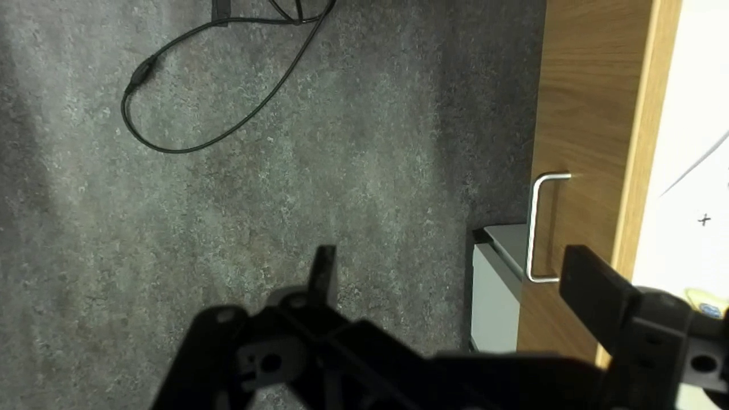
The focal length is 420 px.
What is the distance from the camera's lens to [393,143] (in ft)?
3.86

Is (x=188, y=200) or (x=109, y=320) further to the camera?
(x=109, y=320)

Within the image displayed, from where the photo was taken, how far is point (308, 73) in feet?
3.62

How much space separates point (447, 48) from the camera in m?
1.09

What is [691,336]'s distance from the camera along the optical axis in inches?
4.25

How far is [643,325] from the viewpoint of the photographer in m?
0.10

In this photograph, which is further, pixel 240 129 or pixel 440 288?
pixel 440 288

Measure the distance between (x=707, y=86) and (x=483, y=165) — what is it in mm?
814

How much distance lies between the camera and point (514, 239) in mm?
1107

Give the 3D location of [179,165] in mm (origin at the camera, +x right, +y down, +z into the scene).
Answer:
(-528, -115, 1185)

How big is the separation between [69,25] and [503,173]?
1.20m

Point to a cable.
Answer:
(270, 91)

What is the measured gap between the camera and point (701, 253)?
428 mm

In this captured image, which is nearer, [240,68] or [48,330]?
[240,68]

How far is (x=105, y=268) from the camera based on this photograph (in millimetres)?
1283

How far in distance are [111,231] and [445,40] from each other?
1098mm

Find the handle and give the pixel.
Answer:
(532, 228)

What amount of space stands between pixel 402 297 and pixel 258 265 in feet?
1.53

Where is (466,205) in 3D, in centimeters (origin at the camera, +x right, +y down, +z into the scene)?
(29.7, -0.2, 123.4)
